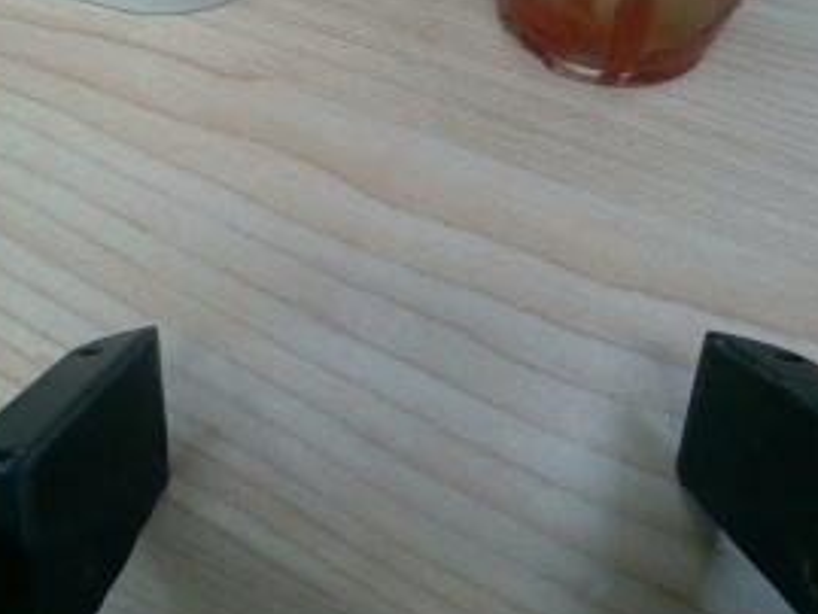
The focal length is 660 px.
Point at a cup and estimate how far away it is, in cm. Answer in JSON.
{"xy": [621, 28], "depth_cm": 12.7}
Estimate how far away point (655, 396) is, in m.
0.107
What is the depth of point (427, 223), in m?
0.123
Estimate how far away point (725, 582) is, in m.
0.093
